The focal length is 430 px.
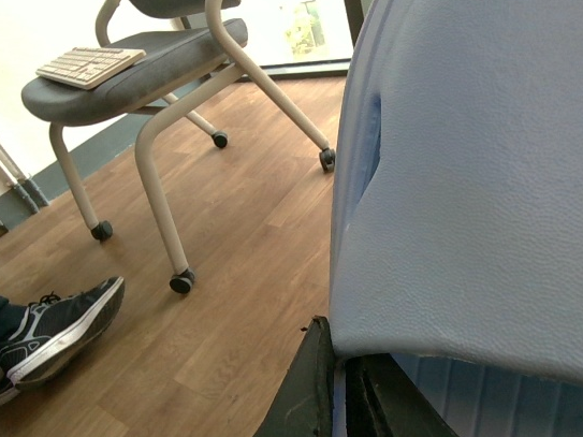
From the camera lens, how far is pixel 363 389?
0.070 metres

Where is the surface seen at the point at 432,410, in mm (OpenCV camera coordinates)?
(22, 30, 64)

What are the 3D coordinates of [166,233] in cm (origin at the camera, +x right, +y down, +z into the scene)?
(-25.2, 3.1, 86.8)

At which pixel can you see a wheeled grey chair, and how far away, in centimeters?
[157,83], 75.8 centimeters

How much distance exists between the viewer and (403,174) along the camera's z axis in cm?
8.1

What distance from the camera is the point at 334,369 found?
7.6 centimetres

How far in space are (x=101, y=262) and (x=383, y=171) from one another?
119.2cm

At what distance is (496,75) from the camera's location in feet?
0.242

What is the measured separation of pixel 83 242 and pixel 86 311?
555 millimetres

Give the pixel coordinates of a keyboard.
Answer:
(89, 66)

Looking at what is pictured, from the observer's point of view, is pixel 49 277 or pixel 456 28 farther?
pixel 49 277

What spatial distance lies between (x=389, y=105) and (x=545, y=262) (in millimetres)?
45

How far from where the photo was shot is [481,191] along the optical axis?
2.70 inches

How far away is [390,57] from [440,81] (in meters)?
0.018

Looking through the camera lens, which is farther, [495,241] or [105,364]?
[105,364]

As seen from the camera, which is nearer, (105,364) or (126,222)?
(105,364)

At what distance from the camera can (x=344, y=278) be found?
0.275 ft

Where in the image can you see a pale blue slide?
(489, 169)

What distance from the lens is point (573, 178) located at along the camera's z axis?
0.062 meters

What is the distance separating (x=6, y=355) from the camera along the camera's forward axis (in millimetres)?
719
